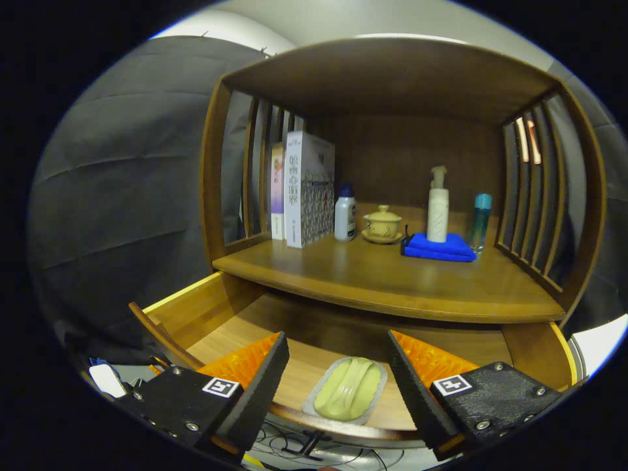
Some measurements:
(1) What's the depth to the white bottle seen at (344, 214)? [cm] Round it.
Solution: ~43 centimeters.
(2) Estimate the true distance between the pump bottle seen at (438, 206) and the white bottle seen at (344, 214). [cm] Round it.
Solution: ~20 centimeters.
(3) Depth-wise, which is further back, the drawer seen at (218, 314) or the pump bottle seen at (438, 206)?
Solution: The pump bottle.
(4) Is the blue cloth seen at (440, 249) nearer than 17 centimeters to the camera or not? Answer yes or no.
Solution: No.
